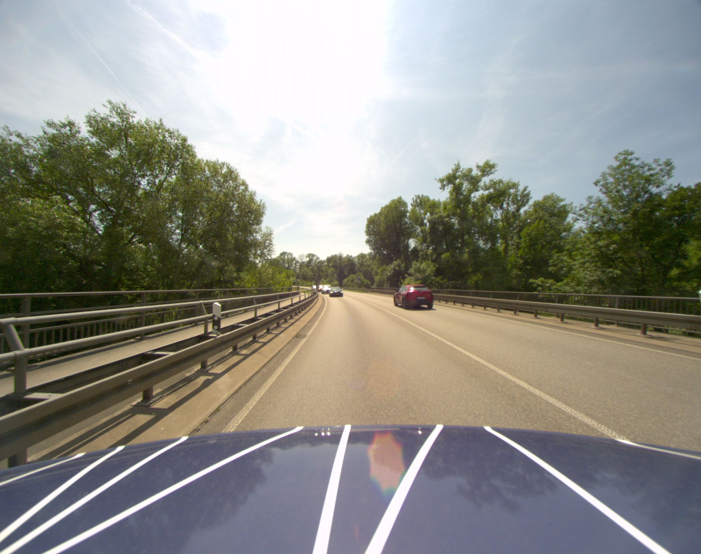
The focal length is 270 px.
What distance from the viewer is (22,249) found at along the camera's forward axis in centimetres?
1092

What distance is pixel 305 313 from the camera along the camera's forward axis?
1590cm

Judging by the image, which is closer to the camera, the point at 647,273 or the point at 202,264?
the point at 202,264

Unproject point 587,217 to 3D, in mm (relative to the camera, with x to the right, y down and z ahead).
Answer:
(20046, -4946, 23379)

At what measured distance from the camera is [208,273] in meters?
17.9

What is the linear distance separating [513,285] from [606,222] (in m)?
43.8

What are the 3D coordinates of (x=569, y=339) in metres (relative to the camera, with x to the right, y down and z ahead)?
(6.32, 1.81, 7.81)

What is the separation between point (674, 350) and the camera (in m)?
6.18

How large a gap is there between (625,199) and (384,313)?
65.8ft

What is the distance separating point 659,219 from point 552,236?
4042 centimetres

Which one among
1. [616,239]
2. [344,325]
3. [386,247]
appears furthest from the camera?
[386,247]

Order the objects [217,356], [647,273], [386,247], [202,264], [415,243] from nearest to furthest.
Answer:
[217,356]
[202,264]
[647,273]
[386,247]
[415,243]

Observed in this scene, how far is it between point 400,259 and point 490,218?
76.7 feet

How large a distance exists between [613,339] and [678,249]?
76.3 ft

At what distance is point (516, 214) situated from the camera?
2792 inches

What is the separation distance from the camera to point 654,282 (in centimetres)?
2388

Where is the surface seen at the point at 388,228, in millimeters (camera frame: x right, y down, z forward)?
(9973, -12387, 71052)

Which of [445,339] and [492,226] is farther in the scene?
[492,226]

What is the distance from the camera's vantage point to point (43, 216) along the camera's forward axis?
35.4 feet

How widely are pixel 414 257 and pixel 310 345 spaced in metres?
65.7

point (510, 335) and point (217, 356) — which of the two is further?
point (510, 335)

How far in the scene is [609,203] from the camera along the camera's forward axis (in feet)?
62.9

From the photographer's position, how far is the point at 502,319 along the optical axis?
12.0m
